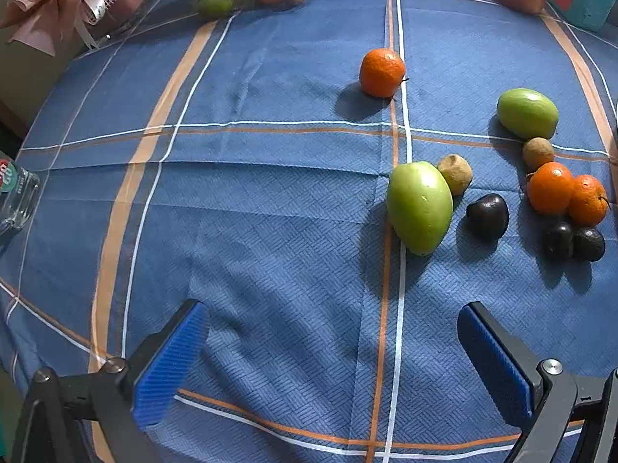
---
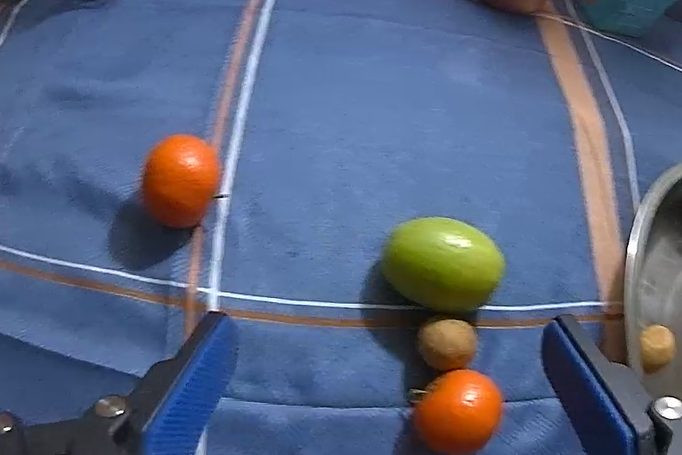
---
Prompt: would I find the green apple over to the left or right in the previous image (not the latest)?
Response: right

